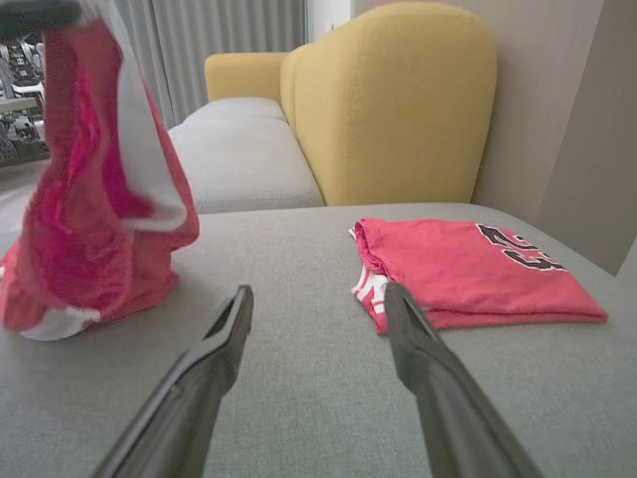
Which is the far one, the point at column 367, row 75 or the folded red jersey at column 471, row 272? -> point at column 367, row 75
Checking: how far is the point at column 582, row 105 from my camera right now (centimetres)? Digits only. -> 49.4
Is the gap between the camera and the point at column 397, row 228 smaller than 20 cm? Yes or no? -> no
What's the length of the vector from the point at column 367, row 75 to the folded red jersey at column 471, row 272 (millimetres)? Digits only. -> 425
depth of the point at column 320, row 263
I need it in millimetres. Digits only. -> 371
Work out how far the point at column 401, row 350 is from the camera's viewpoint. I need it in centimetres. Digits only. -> 8.8
